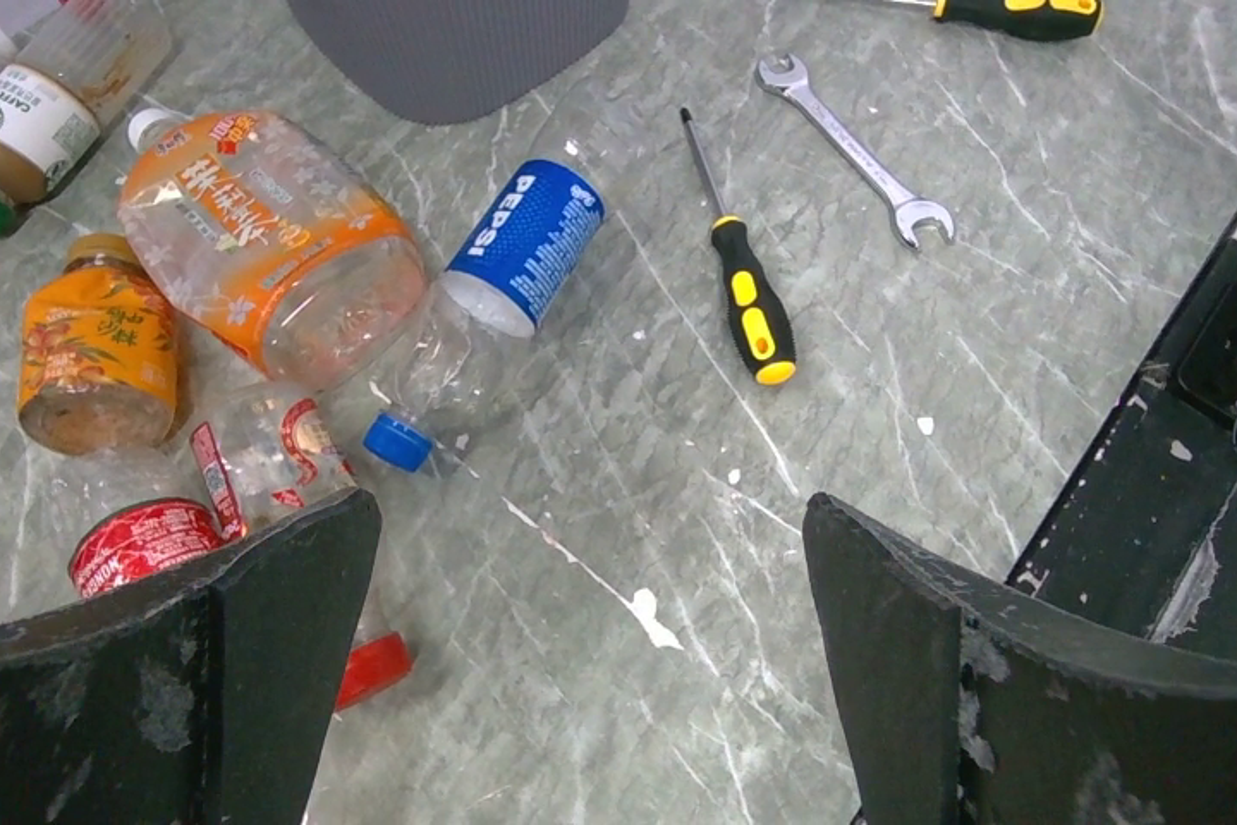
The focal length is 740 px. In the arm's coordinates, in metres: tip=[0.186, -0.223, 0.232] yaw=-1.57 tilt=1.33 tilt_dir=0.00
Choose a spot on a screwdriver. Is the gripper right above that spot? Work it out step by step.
Screwdriver: pixel (758, 325)
Going straight down, the gripper lands at: (603, 652)
Gap right in the picture: about 0.077 m
Gap up in the picture: about 0.157 m
Picture right, in the arm's axes = (cos(yaw), sin(yaw)) = (cos(-1.57), sin(-1.57)) = (0.001, -1.000)
Picture up, in the arm's axes = (-sin(yaw), cos(yaw)) = (1.000, 0.001)
Move = gap right * picture right + gap up * picture up = 0.077 * (0.001, -1.000) + 0.157 * (1.000, 0.001) = (0.157, -0.077) m
Target = tip + move = (0.186, -0.223) + (0.157, -0.077) = (0.343, -0.300) m
Length of the move = sqrt(0.157^2 + (-0.077)^2) = 0.175 m
Lined up (within 0.02 m)? 0.175 >= 0.02, so no
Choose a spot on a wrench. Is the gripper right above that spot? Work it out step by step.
Wrench: pixel (779, 78)
Going straight down, the gripper lands at: (603, 652)
Gap right in the picture: about 0.108 m
Gap up in the picture: about 0.355 m
Picture right, in the arm's axes = (cos(yaw), sin(yaw)) = (cos(-1.57), sin(-1.57)) = (0.001, -1.000)
Picture up, in the arm's axes = (-sin(yaw), cos(yaw)) = (1.000, 0.001)
Move = gap right * picture right + gap up * picture up = 0.108 * (0.001, -1.000) + 0.355 * (1.000, 0.001) = (0.355, -0.108) m
Target = tip + move = (0.186, -0.223) + (0.355, -0.108) = (0.541, -0.331) m
Length of the move = sqrt(0.355^2 + (-0.108)^2) = 0.371 m
Lined up (within 0.02 m)? 0.371 >= 0.02, so no
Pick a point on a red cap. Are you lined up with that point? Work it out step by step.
Red cap: pixel (380, 662)
Going straight down, the gripper lands at: (603, 652)
Gap right in the picture: about -0.095 m
Gap up in the picture: about -0.010 m
Picture right, in the arm's axes = (cos(yaw), sin(yaw)) = (cos(-1.57), sin(-1.57)) = (0.001, -1.000)
Picture up, in the arm's axes = (-sin(yaw), cos(yaw)) = (1.000, 0.001)
Move = gap right * picture right + gap up * picture up = -0.095 * (0.001, -1.000) + (-0.010) * (1.000, 0.001) = (-0.010, 0.095) m
Target = tip + move = (0.186, -0.223) + (-0.010, 0.095) = (0.176, -0.128) m
Length of the move = sqrt((-0.010)^2 + 0.095^2) = 0.096 m
Lined up (within 0.02 m)? 0.096 >= 0.02, so no
